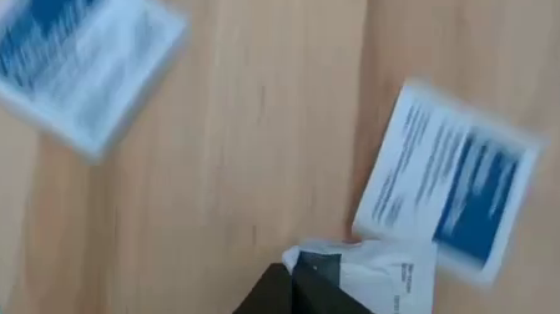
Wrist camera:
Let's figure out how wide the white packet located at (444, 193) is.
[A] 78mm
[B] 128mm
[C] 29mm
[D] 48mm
[D] 48mm
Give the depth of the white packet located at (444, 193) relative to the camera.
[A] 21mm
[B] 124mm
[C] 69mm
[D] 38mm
[B] 124mm
